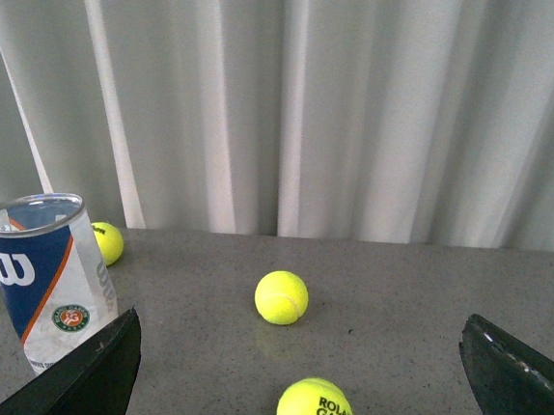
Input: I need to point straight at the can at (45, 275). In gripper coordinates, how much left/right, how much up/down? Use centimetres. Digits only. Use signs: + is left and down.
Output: (17.7, 10.5)
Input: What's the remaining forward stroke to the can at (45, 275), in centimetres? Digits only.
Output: 16.5
